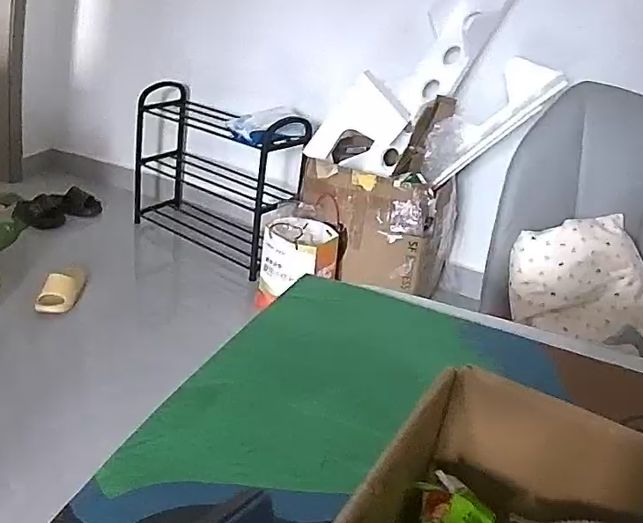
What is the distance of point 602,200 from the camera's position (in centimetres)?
99.9

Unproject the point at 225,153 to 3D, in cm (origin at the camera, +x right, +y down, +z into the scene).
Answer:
(-35.8, -39.2, 236.2)

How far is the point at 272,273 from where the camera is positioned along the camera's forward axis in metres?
1.848

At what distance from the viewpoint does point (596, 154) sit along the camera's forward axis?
99.0 cm

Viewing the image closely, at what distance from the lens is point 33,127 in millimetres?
2648

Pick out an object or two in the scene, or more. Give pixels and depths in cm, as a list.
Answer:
- open cardboard box (387, 482): 24.1 cm
- colourful table mat (316, 386): 44.1 cm
- black shoe rack (210, 165): 239.7 cm
- grey armchair (642, 227): 99.1 cm

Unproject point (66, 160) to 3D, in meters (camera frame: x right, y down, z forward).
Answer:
(-1.129, -0.454, 2.708)

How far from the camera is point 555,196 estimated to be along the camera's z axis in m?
0.990

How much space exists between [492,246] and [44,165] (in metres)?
2.302

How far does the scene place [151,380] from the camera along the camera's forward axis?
5.242 feet

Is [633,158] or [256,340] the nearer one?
[256,340]

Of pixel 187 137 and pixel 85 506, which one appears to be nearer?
pixel 85 506

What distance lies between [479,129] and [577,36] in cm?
40.1

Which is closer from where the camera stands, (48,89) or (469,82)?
(469,82)

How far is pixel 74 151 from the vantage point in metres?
2.702

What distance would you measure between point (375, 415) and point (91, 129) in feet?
8.240

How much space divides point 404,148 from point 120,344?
0.944 m

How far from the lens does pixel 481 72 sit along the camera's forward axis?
1865 millimetres
